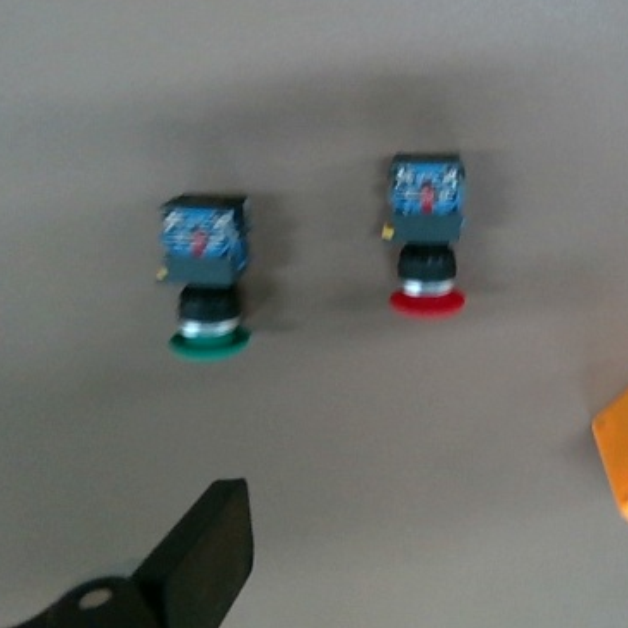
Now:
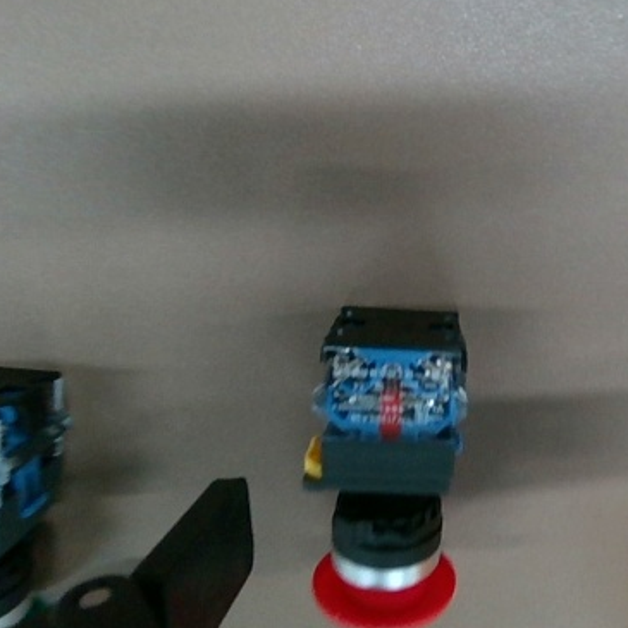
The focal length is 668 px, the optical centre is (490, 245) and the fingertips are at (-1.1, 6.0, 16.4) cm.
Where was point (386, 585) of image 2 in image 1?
[427, 291]
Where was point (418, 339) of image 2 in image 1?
[439, 160]
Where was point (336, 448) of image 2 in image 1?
[399, 220]
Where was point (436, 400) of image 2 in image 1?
[449, 193]
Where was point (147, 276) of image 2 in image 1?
[290, 142]
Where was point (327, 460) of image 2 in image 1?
[395, 227]
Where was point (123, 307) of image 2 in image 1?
[278, 159]
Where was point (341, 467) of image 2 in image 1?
[402, 229]
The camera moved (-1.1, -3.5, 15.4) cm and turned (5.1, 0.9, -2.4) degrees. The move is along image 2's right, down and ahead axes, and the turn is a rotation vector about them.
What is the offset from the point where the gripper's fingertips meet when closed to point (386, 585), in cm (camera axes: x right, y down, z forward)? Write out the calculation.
Same point in image 1: (427, 291)
Lens distortion: small
Corrected for the turn = (427, 291) rotated by (-5.1, -0.9, 2.4) degrees = (413, 348)
Shift in y = 348 - 585 = -237 px
Pixels from centre = 348 - 245 = 103 px
Depth = (focal length × move down - pixels from centre × move ahead) / shift = (668 × (-3.5) - 103 × 15.4) / (-237) = (-2338 - 1586.2) / (-237) = -3924.2 / (-237) = 16.6 cm
Right of the camera = (x - centre x) × depth / focal length = (386 - 490) × 16.6 / 668 = -2.6 cm
Down from the camera = (y - centre y) × depth / focal length = (585 - 245) × 16.6 / 668 = 8.4 cm
Offset = (right, down, depth) - fingertips = (-2.6, 8.4, 16.6) - (-1.1, 6.0, 16.4) = (-1.5, 2.4, 0.2) cm
If I closed now, would that point be between the fingertips? no
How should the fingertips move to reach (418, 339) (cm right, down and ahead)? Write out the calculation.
Same point in image 1: (439, 160)
Lens distortion: small
Corrected for the turn = (439, 160) rotated by (-5.1, -0.9, 2.4) degrees = (431, 218)
Shift in y = 218 - 339 = -121 px
Pixels from centre = 218 - 245 = -27 px
Depth = (focal length × move down - pixels from centre × move ahead) / shift = (668 × (-3.5) - (-27) × 15.4) / (-121) = (-2338 - (-415.8)) / (-121) = -1922.2 / (-121) = 15.9 cm
Right of the camera = (x - centre x) × depth / focal length = (418 - 490) × 15.9 / 668 = -1.7 cm
Down from the camera = (y - centre y) × depth / focal length = (339 - 245) × 15.9 / 668 = 2.2 cm
Offset = (right, down, depth) - fingertips = (-1.7, 2.2, 15.9) - (-1.1, 6.0, 16.4) = (-0.6, -3.8, -0.5) cm
If I closed now, would that point be between the fingertips? no
